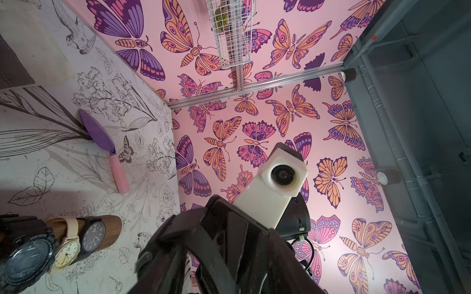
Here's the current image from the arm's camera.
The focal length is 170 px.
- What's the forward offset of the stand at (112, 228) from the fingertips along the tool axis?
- The fingertips would draw even with the stand at (112, 228) after a forward move of 13.5 cm.
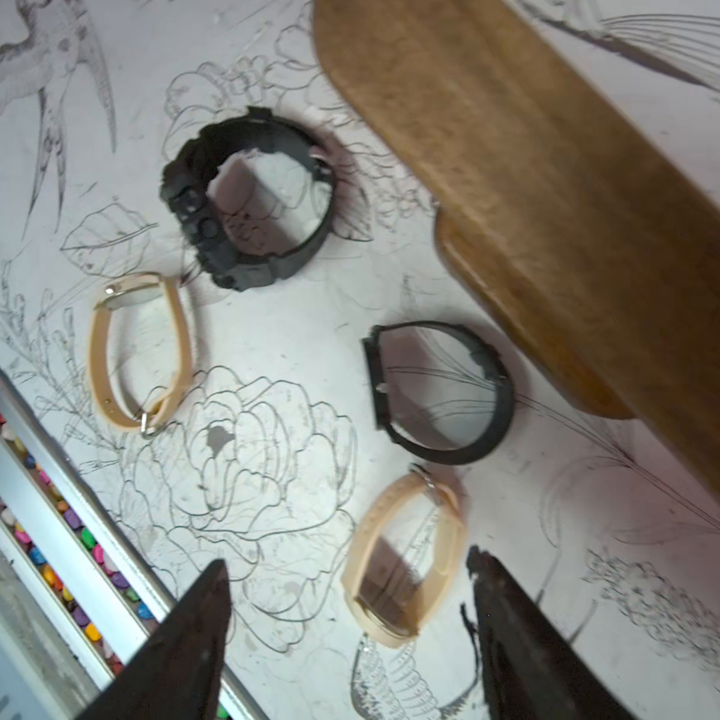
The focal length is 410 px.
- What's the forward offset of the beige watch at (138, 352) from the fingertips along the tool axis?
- The fingertips would draw even with the beige watch at (138, 352) after a forward move of 13.8 cm.
